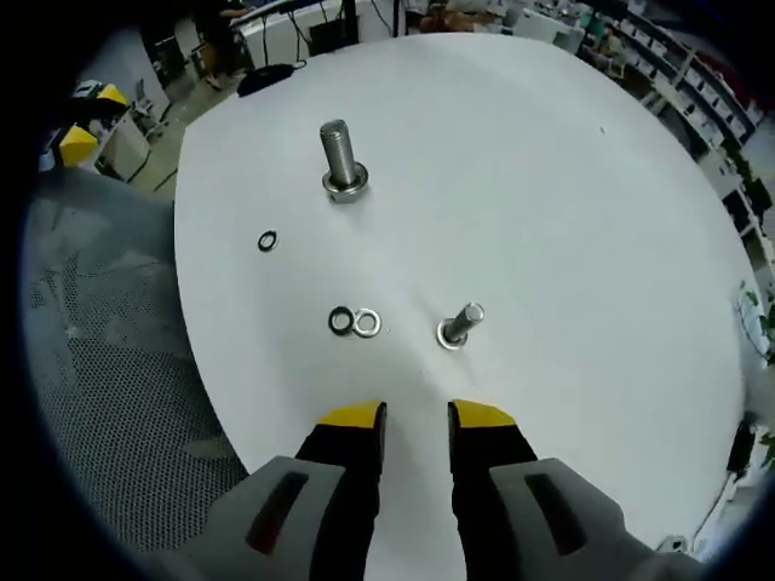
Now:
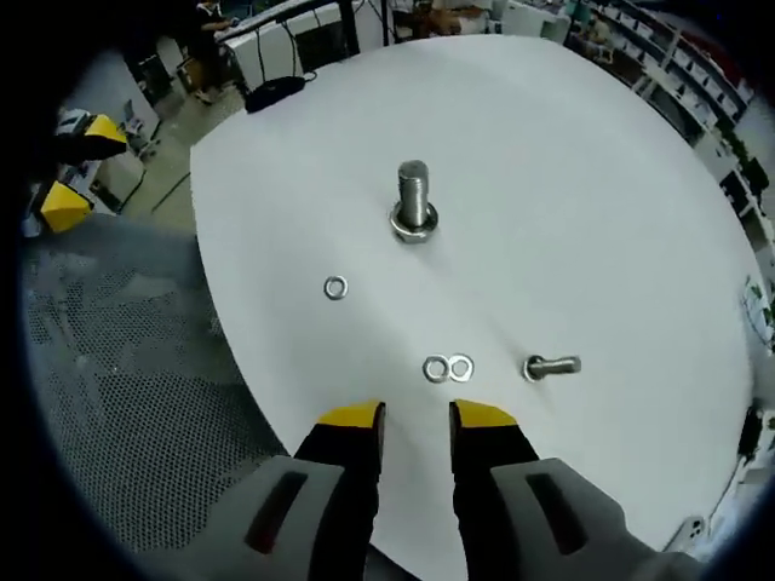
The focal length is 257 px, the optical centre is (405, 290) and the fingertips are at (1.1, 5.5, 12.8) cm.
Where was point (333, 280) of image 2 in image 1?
[268, 234]
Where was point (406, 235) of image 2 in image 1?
[335, 194]
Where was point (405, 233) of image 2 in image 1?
[334, 191]
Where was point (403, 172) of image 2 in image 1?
[324, 130]
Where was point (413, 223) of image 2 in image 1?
[340, 181]
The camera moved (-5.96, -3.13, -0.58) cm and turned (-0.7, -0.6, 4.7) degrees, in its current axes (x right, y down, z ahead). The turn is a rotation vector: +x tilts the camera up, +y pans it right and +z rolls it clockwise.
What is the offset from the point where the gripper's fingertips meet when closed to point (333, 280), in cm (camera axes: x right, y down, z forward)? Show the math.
Match in image 1: (268, 234)
Lens distortion: too large to triangulate
Depth ≈ 19.7 cm
Right of the camera = (x − centre x) × depth ÷ focal length = (333 − 405) × 19.7 ÷ 257 = -5.5 cm
Down from the camera = (y − centre y) × depth ÷ focal length = (280 − 290) × 19.7 ÷ 257 = -0.8 cm
From the fingertips = (right, down, depth) − fingertips = (-5.5, -0.8, 19.7) − (1.1, 5.5, 12.8) = (-6.6, -6.3, 6.9) cm
Is that point where the fingertips would close? no
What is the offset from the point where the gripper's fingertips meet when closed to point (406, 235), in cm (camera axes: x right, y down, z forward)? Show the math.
Match in image 1: (335, 194)
Lens distortion: too large to triangulate
Depth ≈ 19.3 cm
Right of the camera = (x − centre x) × depth ÷ focal length = (406 − 405) × 19.3 ÷ 257 = 0.1 cm
Down from the camera = (y − centre y) × depth ÷ focal length = (235 − 290) × 19.3 ÷ 257 = -4.1 cm
From the fingertips = (right, down, depth) − fingertips = (0.1, -4.1, 19.3) − (1.1, 5.5, 12.8) = (-1.0, -9.6, 6.5) cm
Is that point where the fingertips would close? no
